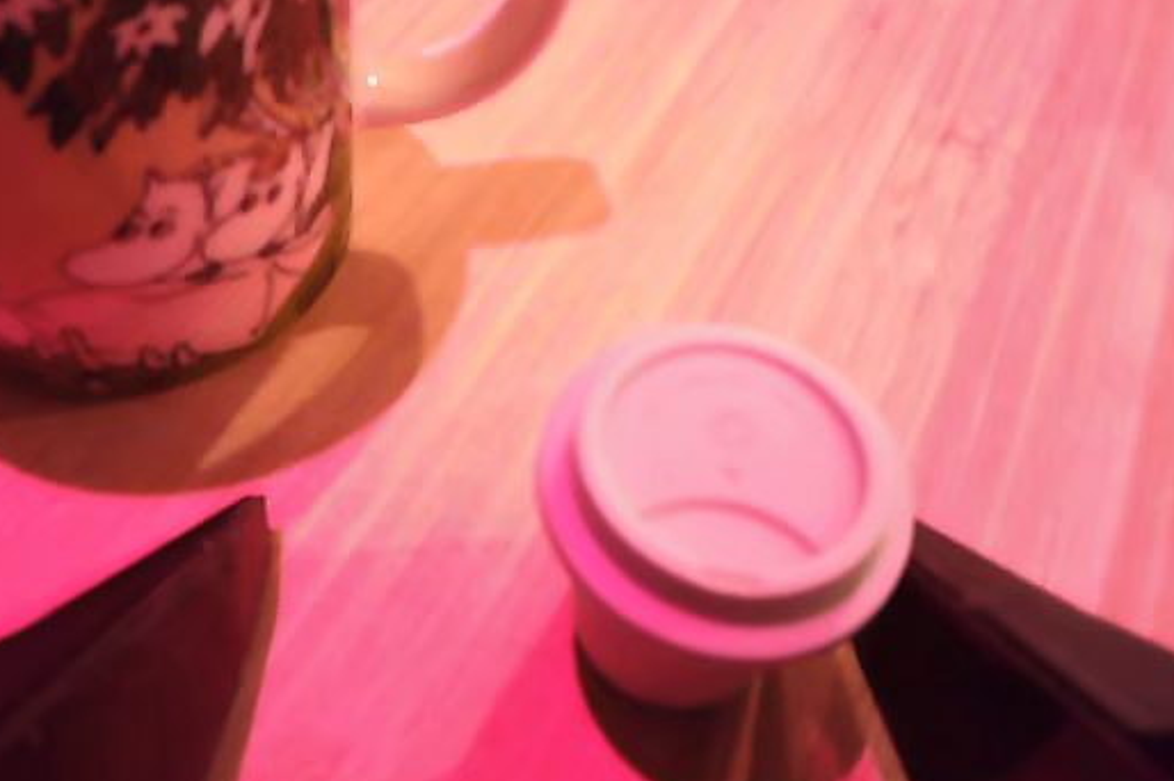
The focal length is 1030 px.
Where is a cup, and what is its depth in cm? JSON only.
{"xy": [727, 496], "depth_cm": 9.7}
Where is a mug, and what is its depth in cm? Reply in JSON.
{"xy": [62, 69], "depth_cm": 9.9}
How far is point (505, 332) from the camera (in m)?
0.158
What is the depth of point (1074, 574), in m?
0.137
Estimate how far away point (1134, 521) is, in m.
0.142
